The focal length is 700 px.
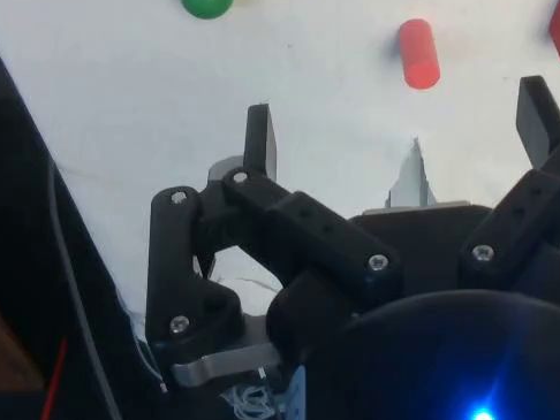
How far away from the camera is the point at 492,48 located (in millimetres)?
609

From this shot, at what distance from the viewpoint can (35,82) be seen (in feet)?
2.186

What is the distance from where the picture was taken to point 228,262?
2.826ft

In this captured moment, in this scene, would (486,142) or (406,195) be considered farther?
(406,195)

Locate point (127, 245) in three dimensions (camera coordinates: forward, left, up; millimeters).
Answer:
(842, 181, -42)

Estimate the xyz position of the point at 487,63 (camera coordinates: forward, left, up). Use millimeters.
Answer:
(621, -186, 131)

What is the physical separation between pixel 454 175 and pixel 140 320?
47.4cm

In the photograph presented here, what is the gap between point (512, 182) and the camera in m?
0.727

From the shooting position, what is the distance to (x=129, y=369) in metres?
1.175

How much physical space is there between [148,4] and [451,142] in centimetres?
31.5

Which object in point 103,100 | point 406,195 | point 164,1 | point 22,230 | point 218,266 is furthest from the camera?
point 22,230

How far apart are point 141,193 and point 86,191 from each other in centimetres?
5.8

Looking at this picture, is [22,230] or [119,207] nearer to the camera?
[119,207]

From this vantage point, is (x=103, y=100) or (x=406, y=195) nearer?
(x=103, y=100)

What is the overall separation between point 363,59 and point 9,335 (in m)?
0.799

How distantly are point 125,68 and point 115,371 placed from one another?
67.2 cm

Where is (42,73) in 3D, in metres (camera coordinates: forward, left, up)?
(0.658, 0.219, 0.126)

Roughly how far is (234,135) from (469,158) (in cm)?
24.0

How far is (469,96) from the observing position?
2.125ft

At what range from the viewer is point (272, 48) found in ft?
2.039

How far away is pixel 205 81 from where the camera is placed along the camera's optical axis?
0.654 metres

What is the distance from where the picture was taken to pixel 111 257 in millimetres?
859

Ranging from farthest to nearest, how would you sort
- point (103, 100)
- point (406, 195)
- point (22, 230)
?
1. point (22, 230)
2. point (406, 195)
3. point (103, 100)
